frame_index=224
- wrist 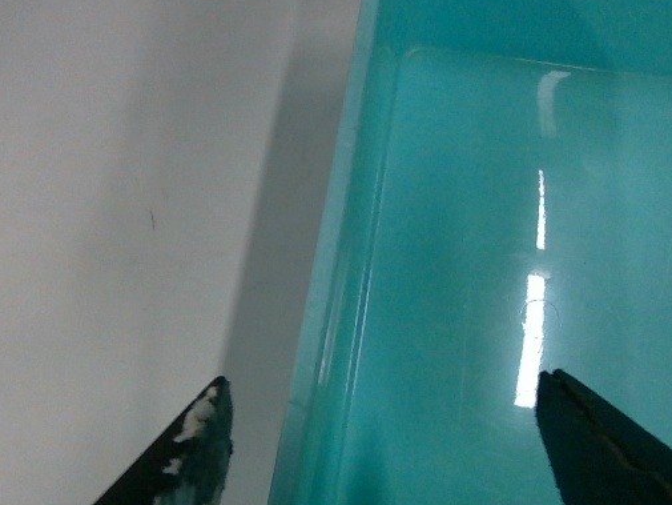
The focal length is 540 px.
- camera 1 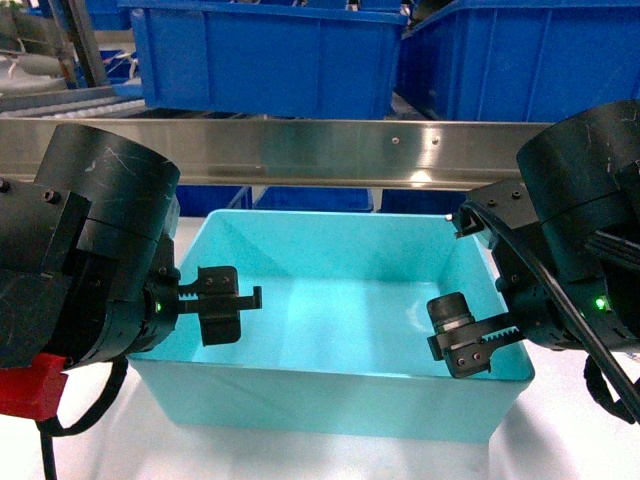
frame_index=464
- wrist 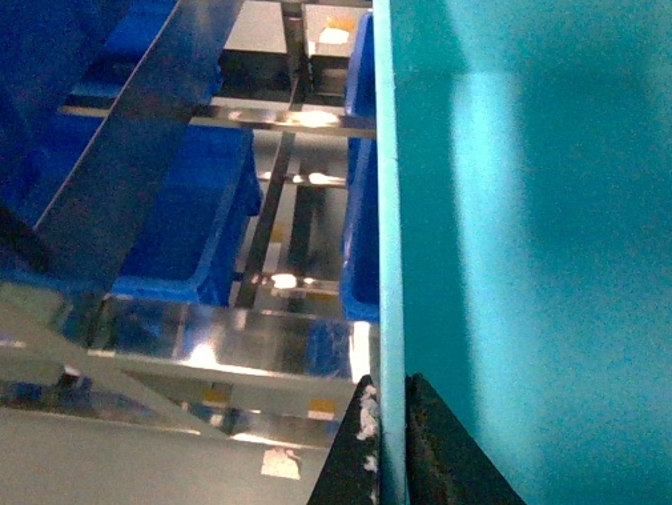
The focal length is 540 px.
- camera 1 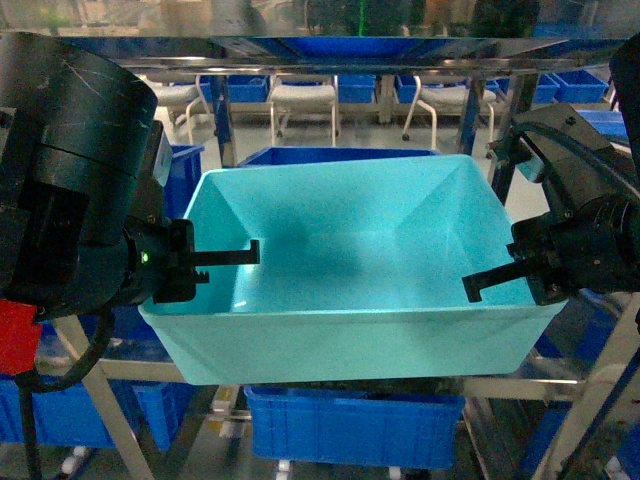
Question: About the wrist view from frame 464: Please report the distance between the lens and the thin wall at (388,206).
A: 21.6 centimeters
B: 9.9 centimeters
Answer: B

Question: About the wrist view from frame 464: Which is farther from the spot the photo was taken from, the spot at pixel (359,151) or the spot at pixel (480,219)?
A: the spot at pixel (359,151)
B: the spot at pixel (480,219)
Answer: A

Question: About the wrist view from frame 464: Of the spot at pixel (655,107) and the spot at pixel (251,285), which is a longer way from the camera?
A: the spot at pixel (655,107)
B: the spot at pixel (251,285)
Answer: B

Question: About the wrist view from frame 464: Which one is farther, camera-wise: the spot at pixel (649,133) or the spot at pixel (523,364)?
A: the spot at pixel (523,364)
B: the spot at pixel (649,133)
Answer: B

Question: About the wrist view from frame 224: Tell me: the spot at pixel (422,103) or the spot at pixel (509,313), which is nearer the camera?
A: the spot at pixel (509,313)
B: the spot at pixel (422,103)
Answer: A

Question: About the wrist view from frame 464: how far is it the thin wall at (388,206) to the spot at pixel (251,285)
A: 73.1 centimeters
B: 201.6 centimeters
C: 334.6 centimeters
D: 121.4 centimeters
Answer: A

